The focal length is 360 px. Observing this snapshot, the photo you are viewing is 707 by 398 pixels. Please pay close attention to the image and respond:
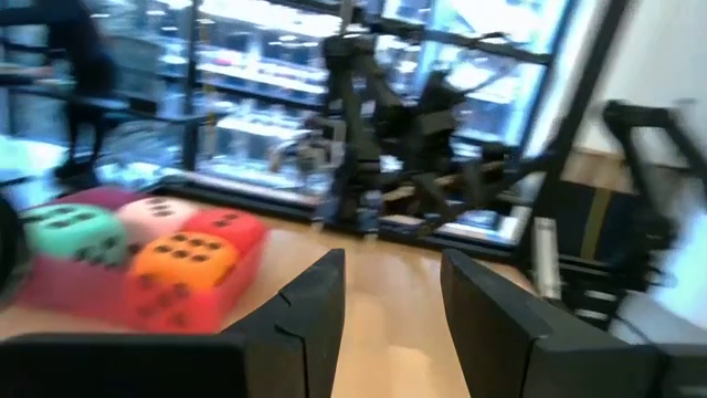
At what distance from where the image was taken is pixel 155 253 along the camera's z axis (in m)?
0.349

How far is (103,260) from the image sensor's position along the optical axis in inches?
15.27

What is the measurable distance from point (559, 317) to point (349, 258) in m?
0.560

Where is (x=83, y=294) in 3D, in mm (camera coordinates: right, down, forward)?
(-273, 92, 352)

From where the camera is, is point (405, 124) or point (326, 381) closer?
point (326, 381)

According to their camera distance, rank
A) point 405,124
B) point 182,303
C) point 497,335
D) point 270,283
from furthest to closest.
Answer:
1. point 405,124
2. point 270,283
3. point 182,303
4. point 497,335

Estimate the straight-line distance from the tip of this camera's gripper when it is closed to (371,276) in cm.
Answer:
47.6

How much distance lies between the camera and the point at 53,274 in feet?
1.152

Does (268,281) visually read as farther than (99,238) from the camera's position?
Yes

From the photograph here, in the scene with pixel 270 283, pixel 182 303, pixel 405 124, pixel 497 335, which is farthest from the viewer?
pixel 405 124

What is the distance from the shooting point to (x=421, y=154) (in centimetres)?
51.7

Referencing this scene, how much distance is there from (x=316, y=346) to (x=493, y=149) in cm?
48.1

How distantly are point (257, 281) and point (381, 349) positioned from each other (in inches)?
7.55

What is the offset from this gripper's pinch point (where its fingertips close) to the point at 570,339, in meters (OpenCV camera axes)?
(0.025, 0.003, -0.052)

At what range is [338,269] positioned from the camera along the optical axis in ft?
0.294

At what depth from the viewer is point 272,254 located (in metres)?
0.572

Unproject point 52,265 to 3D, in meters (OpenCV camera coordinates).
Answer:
(-0.300, 0.062, 0.348)

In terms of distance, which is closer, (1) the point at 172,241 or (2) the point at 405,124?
(1) the point at 172,241

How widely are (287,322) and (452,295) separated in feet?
0.160

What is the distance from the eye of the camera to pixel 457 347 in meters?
0.091

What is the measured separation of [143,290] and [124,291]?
2.2 centimetres

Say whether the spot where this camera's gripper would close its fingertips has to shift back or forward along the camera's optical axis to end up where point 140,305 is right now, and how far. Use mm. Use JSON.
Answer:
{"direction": "forward", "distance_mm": 235}

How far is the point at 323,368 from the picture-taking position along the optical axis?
0.073 m

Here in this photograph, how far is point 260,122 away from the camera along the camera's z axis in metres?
3.014

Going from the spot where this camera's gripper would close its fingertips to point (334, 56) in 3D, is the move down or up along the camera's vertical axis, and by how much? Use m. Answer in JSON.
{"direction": "up", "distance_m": 0.314}

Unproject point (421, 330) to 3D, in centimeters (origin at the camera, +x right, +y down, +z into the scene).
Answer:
(8.4, 16.6, 46.5)

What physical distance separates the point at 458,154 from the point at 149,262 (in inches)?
15.34
